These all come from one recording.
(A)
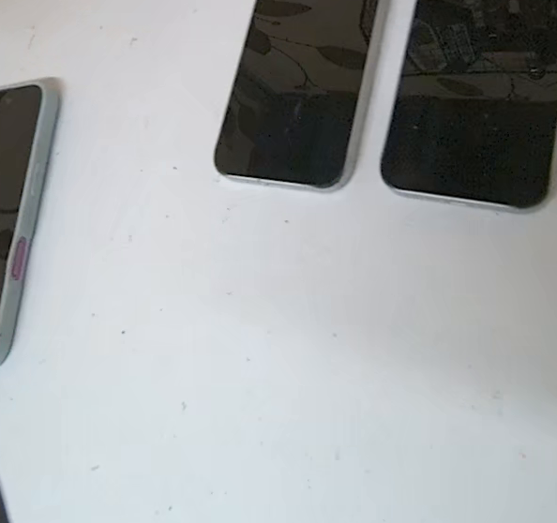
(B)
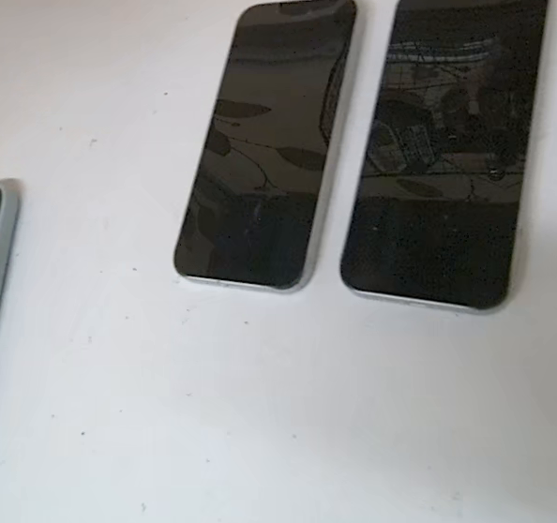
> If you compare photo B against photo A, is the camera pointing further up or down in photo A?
down
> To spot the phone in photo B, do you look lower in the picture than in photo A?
yes
